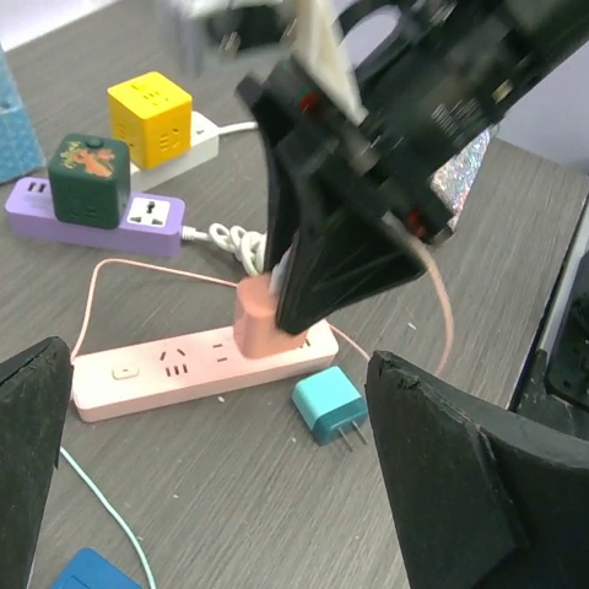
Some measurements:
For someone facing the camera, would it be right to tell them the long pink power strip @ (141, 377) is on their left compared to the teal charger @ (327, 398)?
no
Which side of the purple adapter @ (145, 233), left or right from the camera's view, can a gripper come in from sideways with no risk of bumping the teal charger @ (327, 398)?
left
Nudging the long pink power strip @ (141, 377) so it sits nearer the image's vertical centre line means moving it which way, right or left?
right
